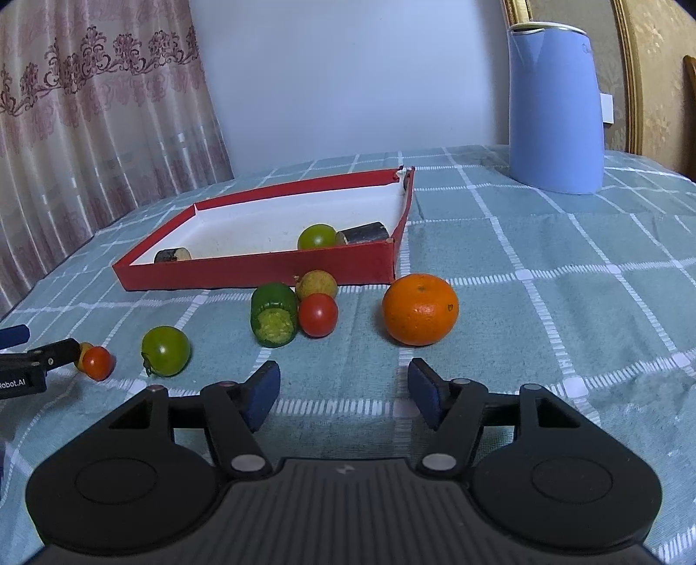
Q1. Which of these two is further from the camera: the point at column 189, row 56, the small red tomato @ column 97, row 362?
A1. point at column 189, row 56

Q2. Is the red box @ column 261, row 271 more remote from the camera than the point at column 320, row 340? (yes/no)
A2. Yes

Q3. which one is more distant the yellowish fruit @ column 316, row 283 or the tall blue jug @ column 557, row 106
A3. tall blue jug

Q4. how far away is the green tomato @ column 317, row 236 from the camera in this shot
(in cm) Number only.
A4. 25.6

